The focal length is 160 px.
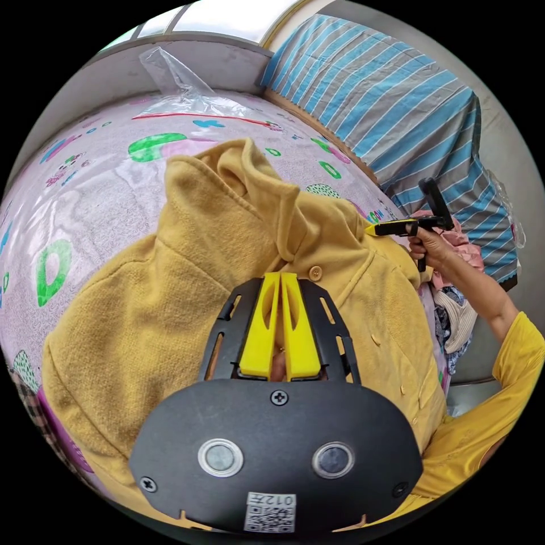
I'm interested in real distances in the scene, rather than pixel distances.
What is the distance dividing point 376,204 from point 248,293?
678 millimetres

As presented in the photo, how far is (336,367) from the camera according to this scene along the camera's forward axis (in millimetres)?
61

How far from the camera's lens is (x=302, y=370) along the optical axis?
0.200 ft

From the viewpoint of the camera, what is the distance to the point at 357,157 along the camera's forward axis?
25.95 inches

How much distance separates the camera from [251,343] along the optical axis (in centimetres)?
7.2

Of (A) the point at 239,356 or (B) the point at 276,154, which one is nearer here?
(A) the point at 239,356

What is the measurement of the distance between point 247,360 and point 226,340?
0.048 feet

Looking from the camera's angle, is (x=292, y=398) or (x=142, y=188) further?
(x=142, y=188)

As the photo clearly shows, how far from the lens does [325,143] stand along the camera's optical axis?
64.3 cm

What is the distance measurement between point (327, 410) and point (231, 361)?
0.044 m

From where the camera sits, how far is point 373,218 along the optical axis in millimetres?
438

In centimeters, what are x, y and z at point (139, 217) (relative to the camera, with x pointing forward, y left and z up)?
(15.1, 17.1, 7.5)

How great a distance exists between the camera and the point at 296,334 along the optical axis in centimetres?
7.6

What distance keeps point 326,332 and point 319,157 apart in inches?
24.71

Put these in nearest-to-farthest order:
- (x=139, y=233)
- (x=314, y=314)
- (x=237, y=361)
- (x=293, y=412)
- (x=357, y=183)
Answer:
(x=293, y=412), (x=237, y=361), (x=314, y=314), (x=139, y=233), (x=357, y=183)

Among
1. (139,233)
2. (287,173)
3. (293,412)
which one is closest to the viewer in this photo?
(293,412)

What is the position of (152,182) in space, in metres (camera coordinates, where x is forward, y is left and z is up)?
(0.176, 0.185, 0.144)

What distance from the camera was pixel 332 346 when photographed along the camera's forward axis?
0.070 m

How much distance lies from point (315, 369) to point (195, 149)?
394 millimetres

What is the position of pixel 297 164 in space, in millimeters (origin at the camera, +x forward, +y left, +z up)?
(366, -63, 301)

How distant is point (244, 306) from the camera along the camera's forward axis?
0.298ft

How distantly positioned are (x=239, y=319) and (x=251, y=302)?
0.047 ft

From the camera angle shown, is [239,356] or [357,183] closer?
[239,356]
